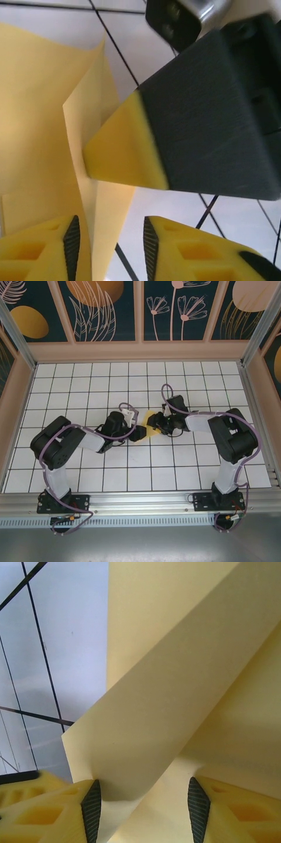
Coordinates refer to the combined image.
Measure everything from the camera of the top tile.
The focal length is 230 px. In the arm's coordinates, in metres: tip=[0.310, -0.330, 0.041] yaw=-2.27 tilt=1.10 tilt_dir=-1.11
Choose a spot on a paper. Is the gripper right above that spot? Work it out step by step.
Paper: at (28, 117)
Spot straight below the gripper: (71, 233)
Offset right in the picture ≈ -0.032 m
Offset up in the picture ≈ 0.057 m
Picture right, in the arm's axes = (cos(yaw), sin(yaw)) = (cos(-2.27), sin(-2.27)) = (-0.644, -0.765)
Picture up, in the arm's axes = (-sin(yaw), cos(yaw)) = (0.765, -0.644)
Move = offset right × picture right + offset up × picture up = -0.032 × (-0.644, -0.765) + 0.057 × (0.765, -0.644) = (0.064, -0.012) m
Goal = tip + move = (0.310, -0.330) + (0.064, -0.012) = (0.374, -0.342) m
Distance to move = √(0.064² + (-0.012)²) = 0.065 m
Lined up (within 0.02 m)? 0.065 ≥ 0.02, so no
